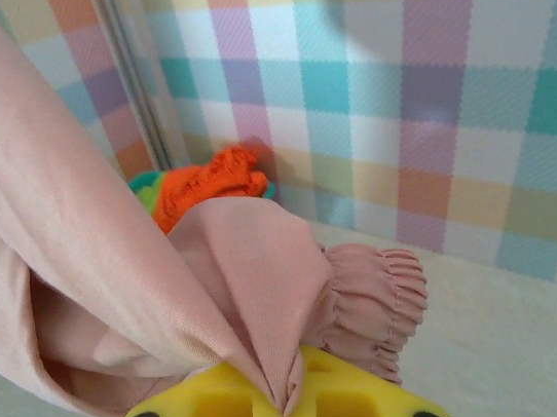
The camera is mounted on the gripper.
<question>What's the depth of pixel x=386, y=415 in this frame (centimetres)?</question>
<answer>6.1 cm</answer>
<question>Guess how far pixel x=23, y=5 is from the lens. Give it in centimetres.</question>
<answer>70.6 cm</answer>
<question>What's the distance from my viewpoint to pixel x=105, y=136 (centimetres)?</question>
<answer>89.6 cm</answer>
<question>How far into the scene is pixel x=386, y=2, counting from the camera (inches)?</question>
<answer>22.0 in</answer>
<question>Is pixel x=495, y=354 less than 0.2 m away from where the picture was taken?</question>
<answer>no</answer>
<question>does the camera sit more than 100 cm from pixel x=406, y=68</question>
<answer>no</answer>
